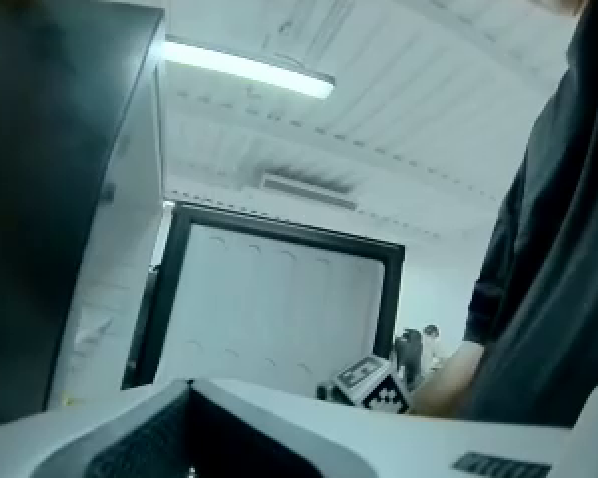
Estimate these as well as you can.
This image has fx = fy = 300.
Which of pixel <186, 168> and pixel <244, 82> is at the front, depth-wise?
Going with pixel <244, 82>.
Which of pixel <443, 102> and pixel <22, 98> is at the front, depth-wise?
Going with pixel <22, 98>.
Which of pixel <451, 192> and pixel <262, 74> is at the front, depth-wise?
Going with pixel <262, 74>.
